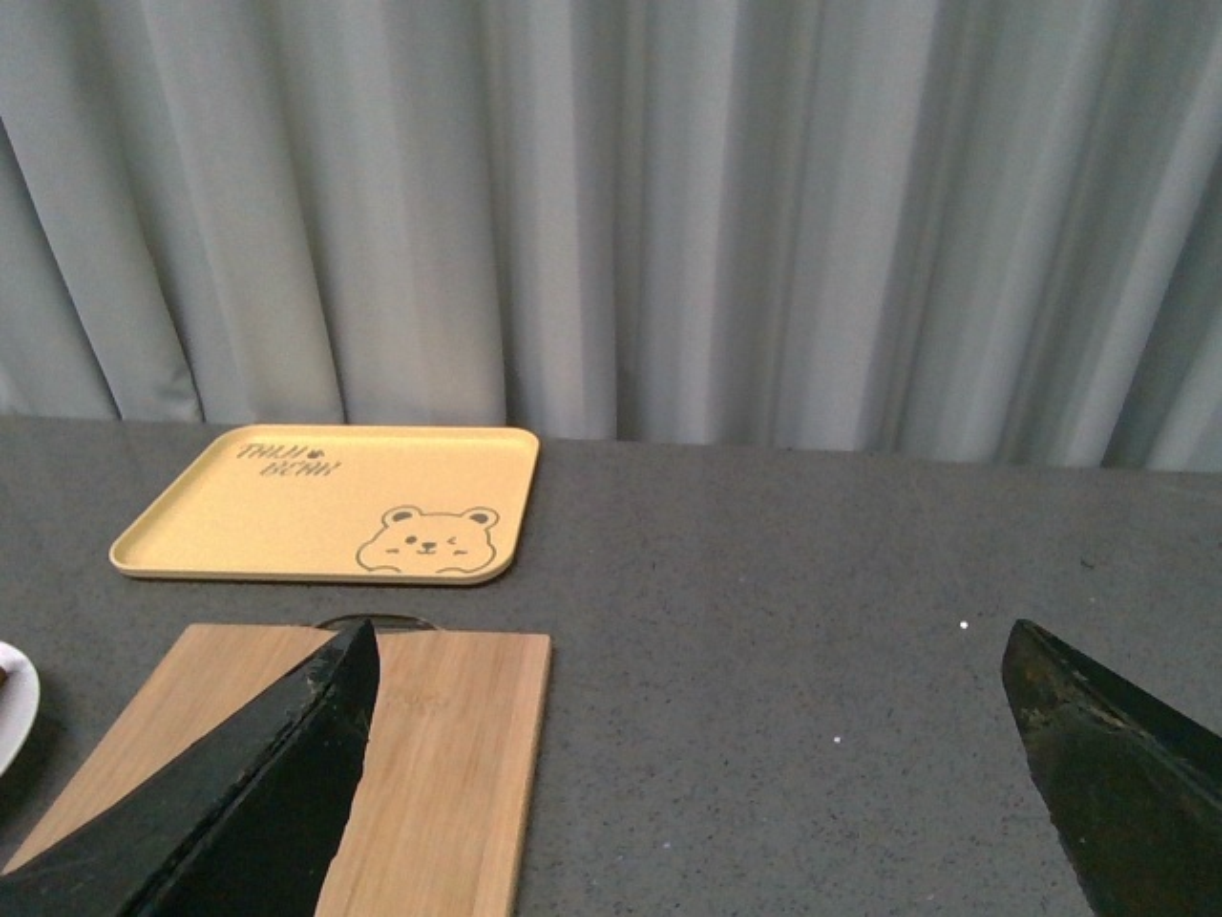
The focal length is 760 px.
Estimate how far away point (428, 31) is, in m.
0.576
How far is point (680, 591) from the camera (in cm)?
55.1
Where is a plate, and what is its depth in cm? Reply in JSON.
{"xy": [340, 505], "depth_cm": 64.9}
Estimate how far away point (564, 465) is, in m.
0.718
